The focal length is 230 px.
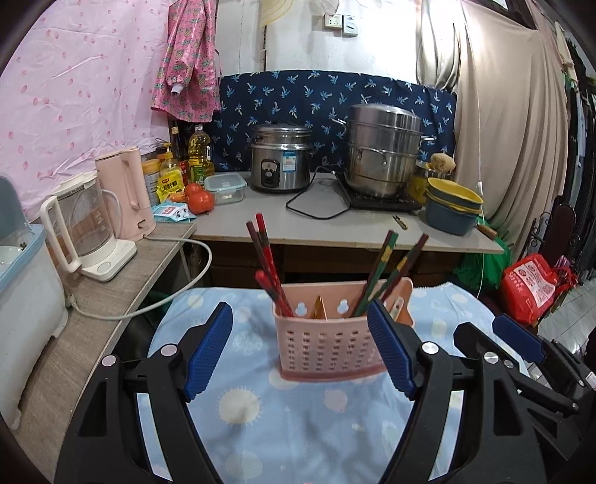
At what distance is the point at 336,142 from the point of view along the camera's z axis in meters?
1.034

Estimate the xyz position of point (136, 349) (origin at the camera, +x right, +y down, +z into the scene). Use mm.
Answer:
(-438, 293, 456)

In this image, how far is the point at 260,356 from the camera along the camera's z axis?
339 mm

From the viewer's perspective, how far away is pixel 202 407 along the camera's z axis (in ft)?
0.804

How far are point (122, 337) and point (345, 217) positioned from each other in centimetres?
74.1

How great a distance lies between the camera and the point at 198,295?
434 mm

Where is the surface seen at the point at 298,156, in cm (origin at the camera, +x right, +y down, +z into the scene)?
(-0.1, -31.1, 79.9)

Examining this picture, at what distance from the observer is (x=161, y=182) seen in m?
0.702

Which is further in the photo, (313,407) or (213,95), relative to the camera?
(213,95)

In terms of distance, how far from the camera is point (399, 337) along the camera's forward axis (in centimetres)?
8.1

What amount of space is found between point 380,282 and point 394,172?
1.790ft

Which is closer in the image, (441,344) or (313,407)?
(313,407)

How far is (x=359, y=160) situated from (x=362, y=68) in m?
0.641

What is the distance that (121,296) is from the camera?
1.113 ft

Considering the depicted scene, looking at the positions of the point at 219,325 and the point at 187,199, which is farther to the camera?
the point at 187,199

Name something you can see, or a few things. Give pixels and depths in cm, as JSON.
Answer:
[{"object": "kitchen tabletop", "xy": [335, 227], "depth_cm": 66.2}, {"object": "pink perforated utensil holder", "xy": [330, 337], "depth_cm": 25.1}, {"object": "light-blue patterned cloth", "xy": [298, 416], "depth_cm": 25.0}]

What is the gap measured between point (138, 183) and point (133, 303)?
276 millimetres

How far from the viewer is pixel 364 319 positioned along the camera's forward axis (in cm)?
23.6
